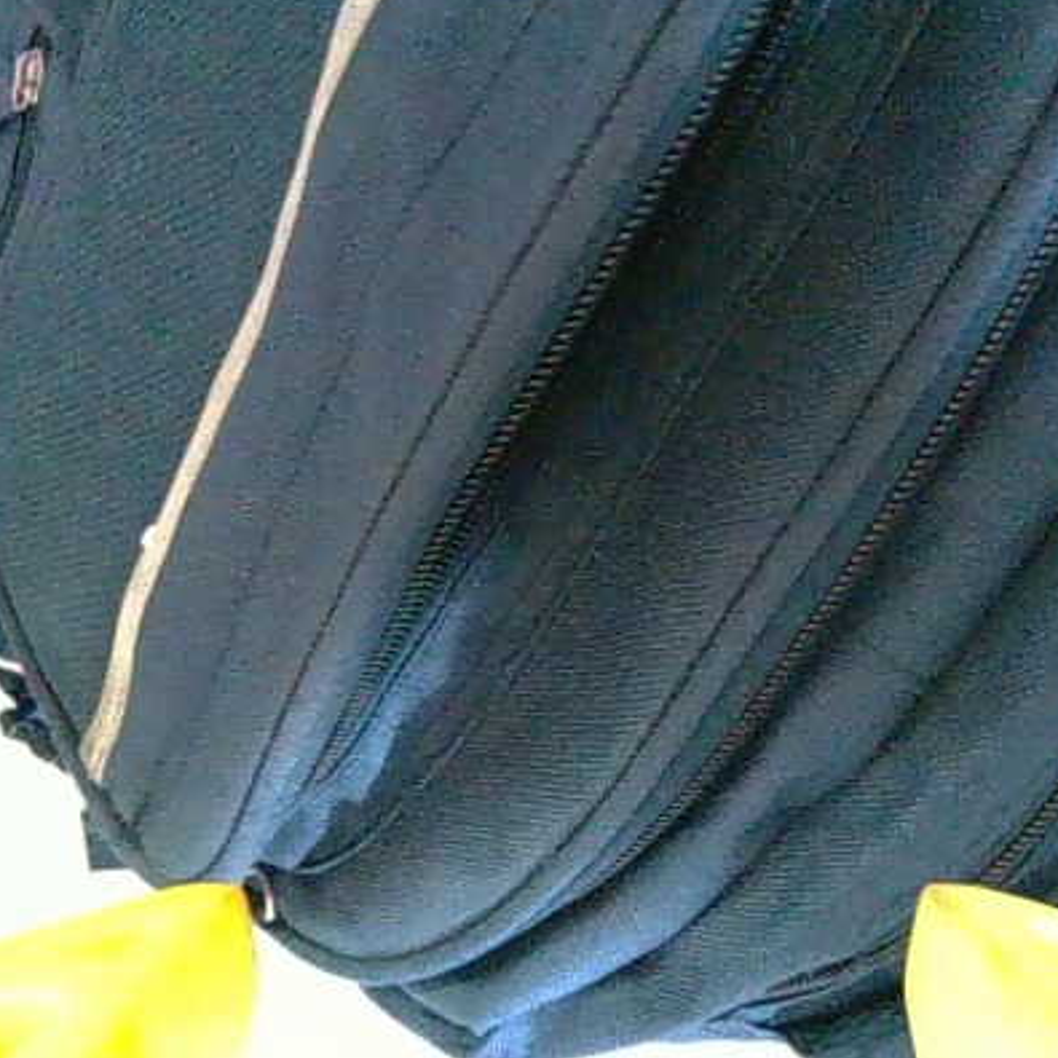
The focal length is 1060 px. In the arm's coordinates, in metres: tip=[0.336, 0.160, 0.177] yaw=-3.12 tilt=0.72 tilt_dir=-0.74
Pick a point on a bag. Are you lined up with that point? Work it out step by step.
Bag: at (515, 336)
Going straight down, the gripper lands at: (871, 783)
Error right in the picture ~ -0.032 m
Error up in the picture ~ 0.064 m
Picture right, in the arm's axes = (cos(yaw), sin(yaw)) = (cos(-3.12), sin(-3.12)) = (-1.000, -0.022)
Picture up, in the arm's axes = (-sin(yaw), cos(yaw)) = (0.022, -1.000)
Move = error right * picture right + error up * picture up = -0.032 * (-1.000, -0.022) + 0.064 * (0.022, -1.000) = (0.033, -0.063) m
New position = tip + move = (0.336, 0.160) + (0.033, -0.063) = (0.369, 0.097) m
Length of the move = sqrt(0.033**2 + (-0.063)**2) = 0.071 m
Lined up (within 0.02 m)? 0.071 >= 0.02, so no
